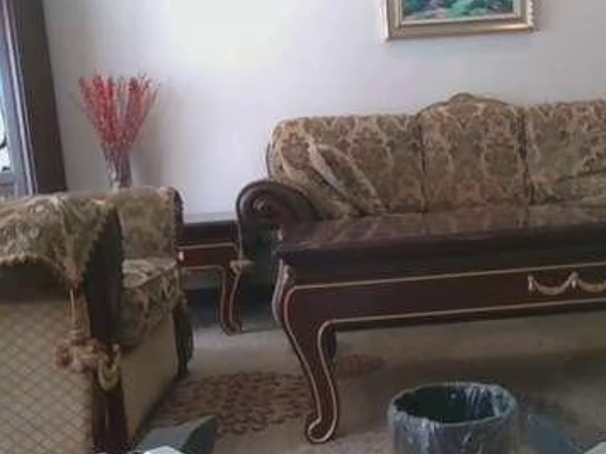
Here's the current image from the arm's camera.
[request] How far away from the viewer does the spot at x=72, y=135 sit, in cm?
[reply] About 370.4 centimeters
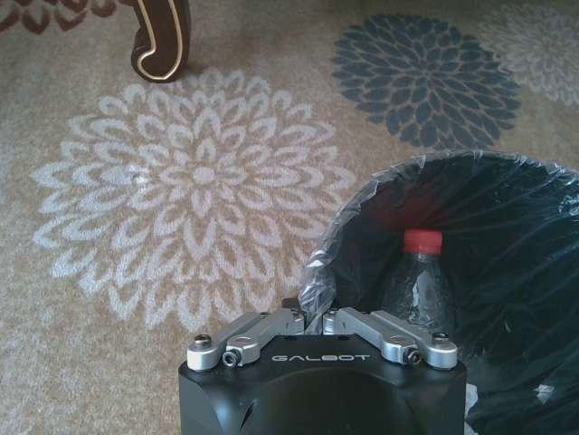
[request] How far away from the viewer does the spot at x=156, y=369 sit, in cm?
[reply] About 40.3 centimeters
